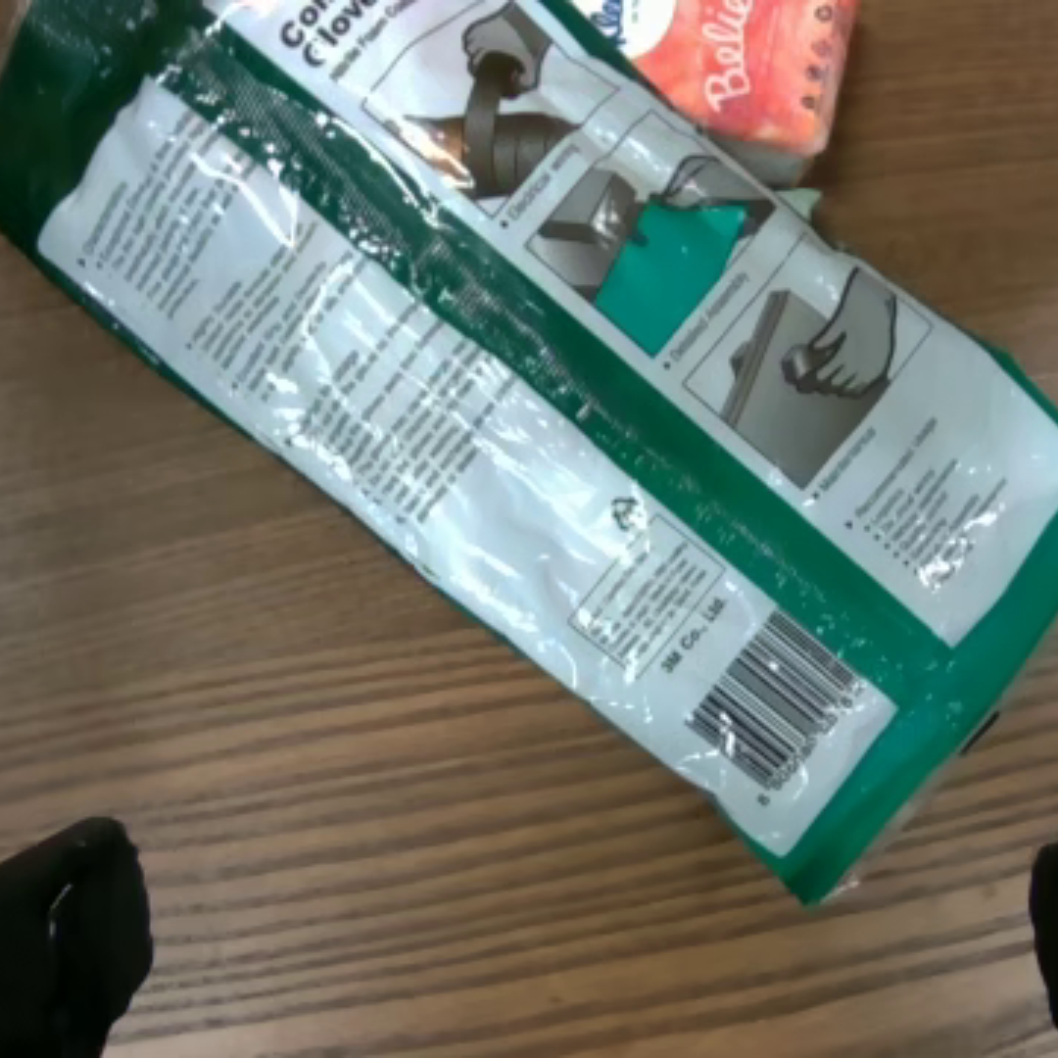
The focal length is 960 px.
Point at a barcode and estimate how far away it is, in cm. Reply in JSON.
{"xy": [774, 703], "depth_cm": 23.2}
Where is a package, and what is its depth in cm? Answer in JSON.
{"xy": [756, 498], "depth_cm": 22.5}
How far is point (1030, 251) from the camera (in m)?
0.285
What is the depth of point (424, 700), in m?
0.252
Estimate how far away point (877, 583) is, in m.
0.232
